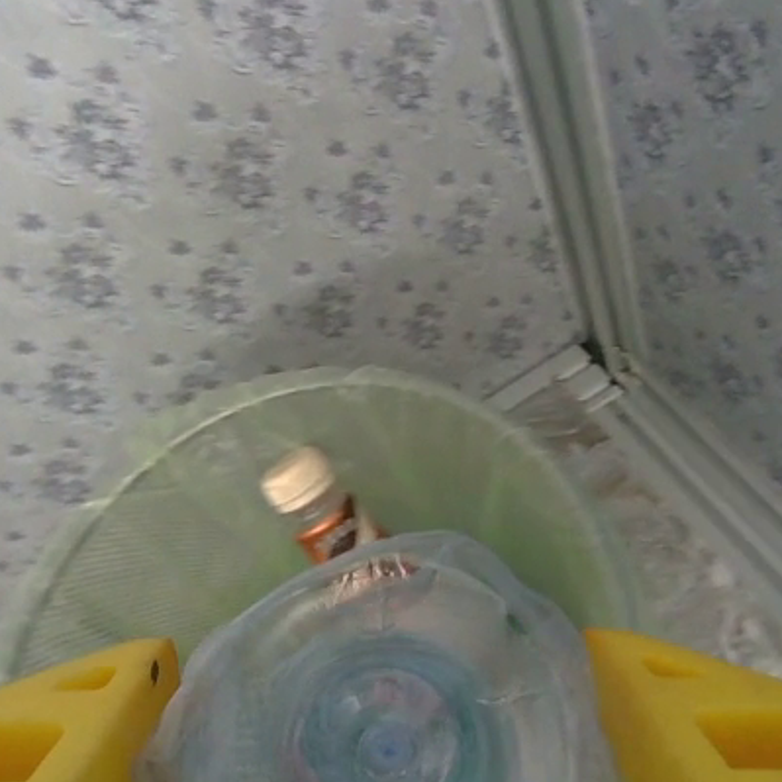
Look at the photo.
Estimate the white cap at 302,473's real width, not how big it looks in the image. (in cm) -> about 3.2 cm
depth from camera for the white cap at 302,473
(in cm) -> about 36.3 cm
